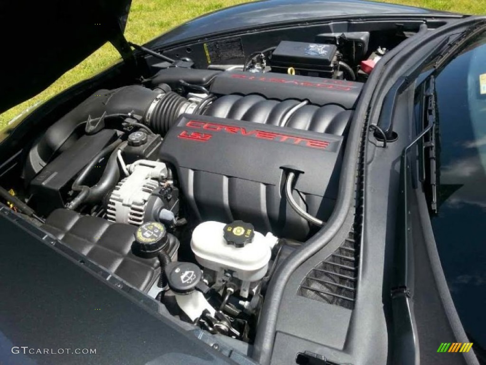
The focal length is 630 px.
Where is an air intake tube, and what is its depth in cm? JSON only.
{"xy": [109, 104], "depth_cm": 175.4}
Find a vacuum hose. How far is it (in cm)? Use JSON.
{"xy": [295, 203], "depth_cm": 135.7}
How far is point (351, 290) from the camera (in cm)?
119.0
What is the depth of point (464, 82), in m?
1.430
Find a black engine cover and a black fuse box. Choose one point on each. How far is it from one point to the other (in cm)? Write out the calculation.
Black engine cover: pixel (252, 171), depth ≈ 145.7 cm
Black fuse box: pixel (304, 58), depth ≈ 189.7 cm
Gap in the image plane ≈ 38.5 cm
Depth gap = 189.7 - 145.7 = 44.0 cm
Distance = √(gap in the image plane² + depth gap²) = √(38.5² + 44.0²) = 58.5 cm
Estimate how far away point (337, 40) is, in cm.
200.1
